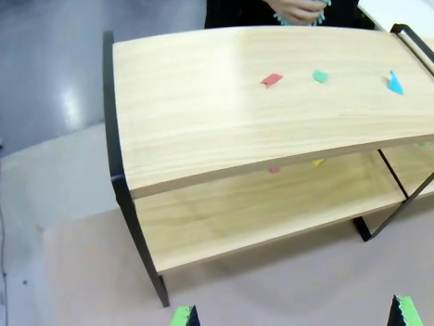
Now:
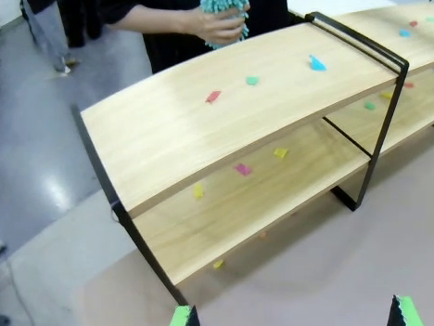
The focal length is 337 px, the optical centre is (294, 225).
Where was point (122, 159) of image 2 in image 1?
[143, 119]
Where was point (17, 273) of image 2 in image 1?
[4, 176]
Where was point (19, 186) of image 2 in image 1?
[34, 90]
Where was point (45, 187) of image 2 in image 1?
[60, 100]
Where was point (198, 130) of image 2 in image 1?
[244, 115]
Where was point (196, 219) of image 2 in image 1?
[203, 203]
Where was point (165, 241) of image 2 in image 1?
[160, 218]
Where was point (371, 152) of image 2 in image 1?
[408, 193]
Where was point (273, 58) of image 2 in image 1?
[348, 60]
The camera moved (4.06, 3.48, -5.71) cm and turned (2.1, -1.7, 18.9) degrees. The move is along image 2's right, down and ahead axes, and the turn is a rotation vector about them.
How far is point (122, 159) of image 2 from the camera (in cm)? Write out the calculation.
Match in image 1: (143, 119)
Lens distortion: too large to triangulate
Estimated depth ≈ 32.2 cm
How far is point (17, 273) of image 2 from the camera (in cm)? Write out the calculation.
Match in image 1: (4, 176)
Lens distortion: too large to triangulate
Estimated depth ≈ 143.1 cm
